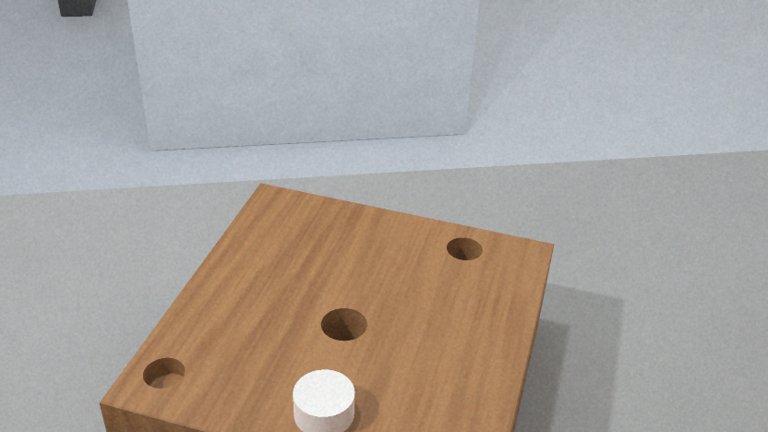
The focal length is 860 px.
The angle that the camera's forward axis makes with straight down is 53°.
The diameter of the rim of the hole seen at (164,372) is 0.6 in.
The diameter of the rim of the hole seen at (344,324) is 0.7 in.
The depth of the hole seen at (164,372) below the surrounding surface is 0.3 in.
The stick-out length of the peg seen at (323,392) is 0.4 in.
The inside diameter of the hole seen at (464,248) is 0.6 in.
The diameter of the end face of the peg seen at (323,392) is 0.8 in.
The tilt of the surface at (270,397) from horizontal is 0°.
